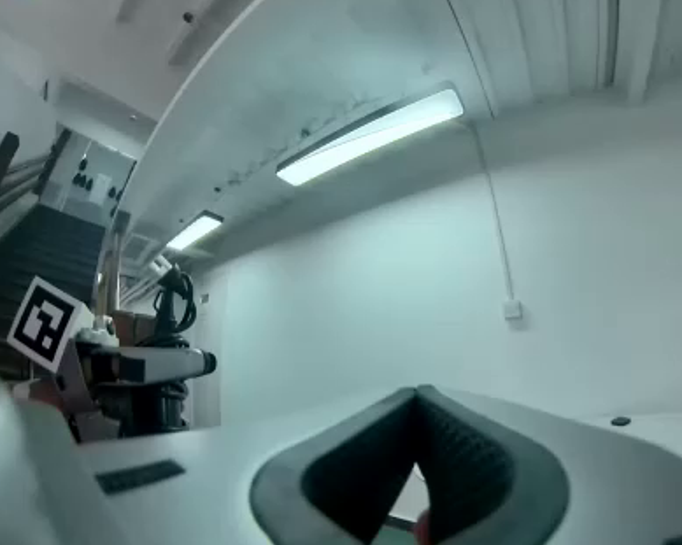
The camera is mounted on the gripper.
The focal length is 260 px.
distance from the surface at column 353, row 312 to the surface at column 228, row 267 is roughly 210cm
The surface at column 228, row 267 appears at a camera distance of 331cm.
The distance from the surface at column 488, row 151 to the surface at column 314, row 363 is 196cm.
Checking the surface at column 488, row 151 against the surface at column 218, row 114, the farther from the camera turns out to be the surface at column 218, row 114.
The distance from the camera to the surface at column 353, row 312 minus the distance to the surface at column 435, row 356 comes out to 46cm.
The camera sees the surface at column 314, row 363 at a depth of 201cm.
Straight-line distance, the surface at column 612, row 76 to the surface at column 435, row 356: 214cm.
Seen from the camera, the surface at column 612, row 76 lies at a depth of 82cm.
